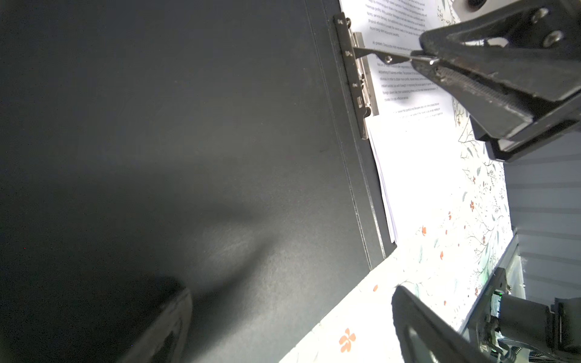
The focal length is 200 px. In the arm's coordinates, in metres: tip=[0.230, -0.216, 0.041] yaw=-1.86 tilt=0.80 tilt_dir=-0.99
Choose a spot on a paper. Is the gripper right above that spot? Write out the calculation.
Paper: pixel (410, 131)
Spot straight below the gripper: (261, 281)
Gap right in the image ~ 0.188 m
Gap up in the image ~ 0.119 m
Image right, in the arm's axes = (cos(yaw), sin(yaw)) = (cos(-1.86), sin(-1.86)) = (-0.285, -0.958)
Image up, in the arm's axes = (-sin(yaw), cos(yaw)) = (0.958, -0.285)
Move = gap right * image right + gap up * image up = 0.188 * (-0.285, -0.958) + 0.119 * (0.958, -0.285) = (0.060, -0.214) m
Target = tip + move = (0.230, -0.216) + (0.060, -0.214) = (0.290, -0.430) m
Distance to move = sqrt(0.060**2 + (-0.214)**2) = 0.222 m
Lined up (within 0.02 m)? 0.222 >= 0.02, so no
